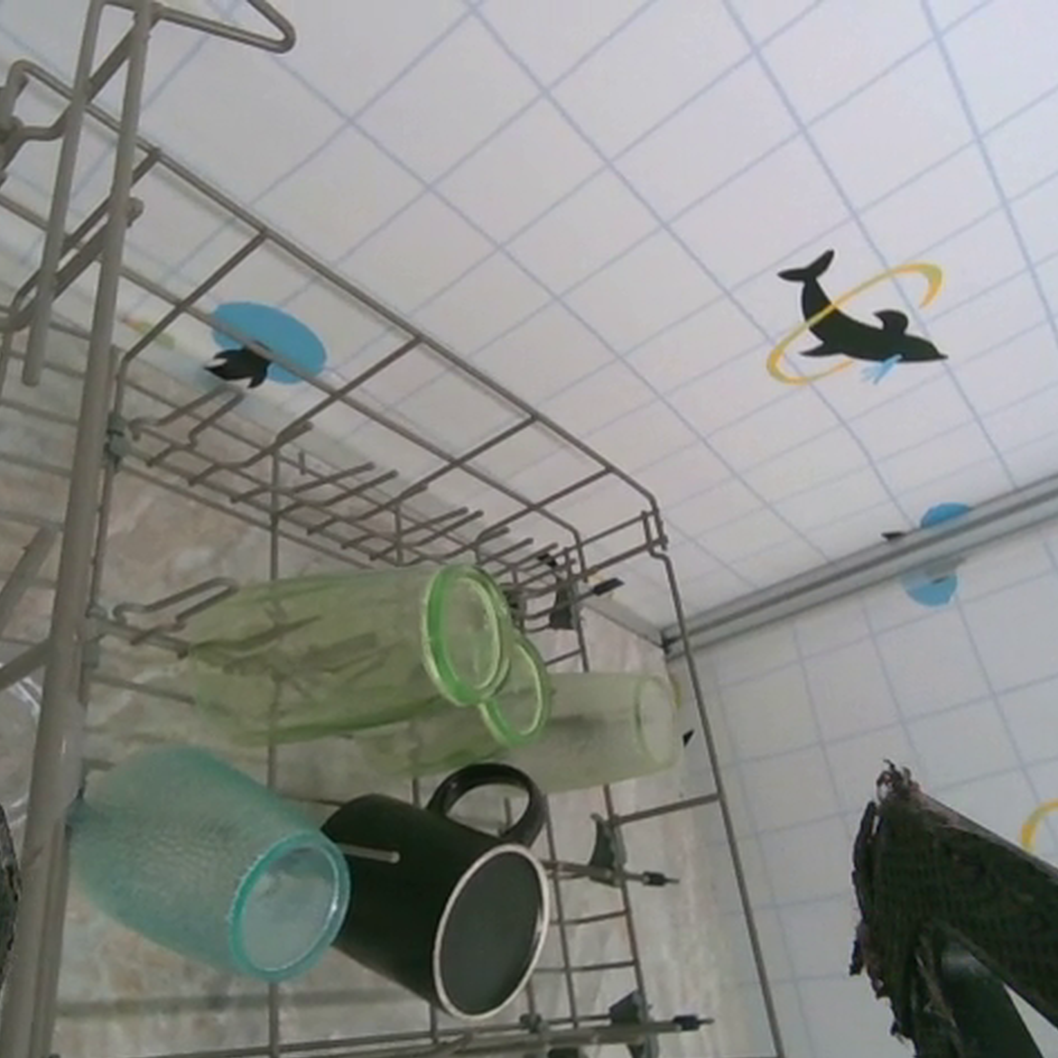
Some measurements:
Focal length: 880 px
If something struck the green tumbler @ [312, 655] on its left as seen in the photo, would the green tumbler move toward the middle or the edge of the frame?
a) the middle b) the edge
a
To push the dish rack @ [30, 409] off the farther of the photo's left and right edges, which side of it do I poke, right or left?
a) right b) left
b
Suppose a haze effect is added that grows stronger toward the top of the picture; which of the green tumbler or the black mug looks hazier?
a) the black mug b) the green tumbler
b
